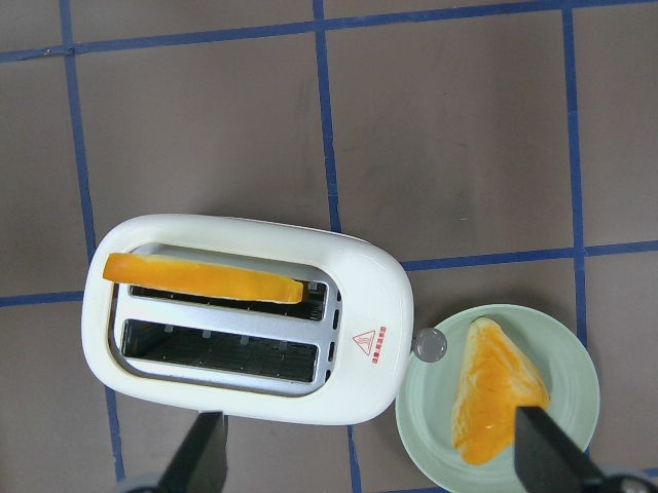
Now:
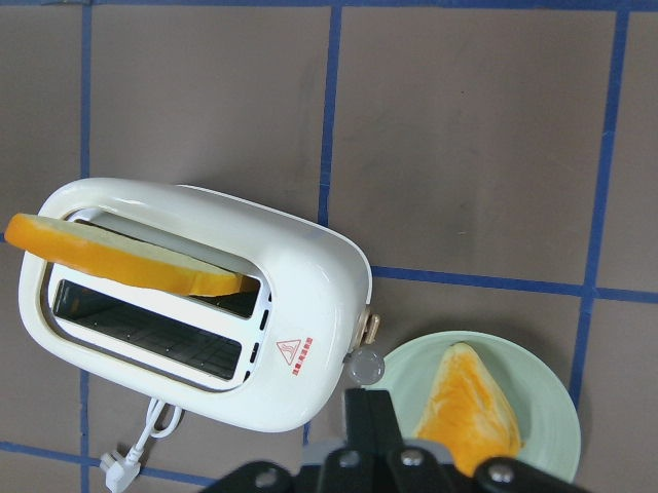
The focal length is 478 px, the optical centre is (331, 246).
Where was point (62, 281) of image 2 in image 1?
[126, 321]
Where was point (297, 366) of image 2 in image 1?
[376, 354]
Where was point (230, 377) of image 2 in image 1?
[310, 379]
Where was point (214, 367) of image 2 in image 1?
[290, 373]
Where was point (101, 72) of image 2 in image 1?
[93, 119]
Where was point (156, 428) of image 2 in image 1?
hidden
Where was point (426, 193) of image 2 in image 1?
[426, 188]
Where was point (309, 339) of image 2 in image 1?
[383, 328]
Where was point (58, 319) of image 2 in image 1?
[127, 359]
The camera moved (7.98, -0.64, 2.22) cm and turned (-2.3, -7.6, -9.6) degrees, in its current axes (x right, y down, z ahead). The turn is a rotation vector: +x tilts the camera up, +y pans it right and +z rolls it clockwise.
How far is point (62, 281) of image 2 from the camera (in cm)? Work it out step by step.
Same point in image 1: (126, 321)
Lens distortion: small
Corrected for the turn = (126, 321) rotated by (2.3, 7.6, 9.6) degrees = (190, 270)
Shift in x = 190 - 62 = 128 px
Pixels from centre = 190 - 331 = -141 px
Depth = (focal length · move right - pixels from centre · move ahead) / shift = (478 · 7.98 - (-141) · 2.22) / 128 = (3814.44 - (-313.02)) / 128 = 4127.46 / 128 = 32.2 cm
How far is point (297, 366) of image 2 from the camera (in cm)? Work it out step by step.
Same point in image 1: (376, 354)
Lens distortion: small
Corrected for the turn = (376, 354) rotated by (2.3, 7.6, 9.6) degrees = (423, 347)
Shift in x = 423 - 297 = 126 px
Pixels from centre = 423 - 331 = 92 px
Depth = (focal length · move right - pixels from centre · move ahead) / shift = (478 · 7.98 - 92 · 2.22) / 126 = (3814.44 - 204.24) / 126 = 3610.2 / 126 = 28.7 cm
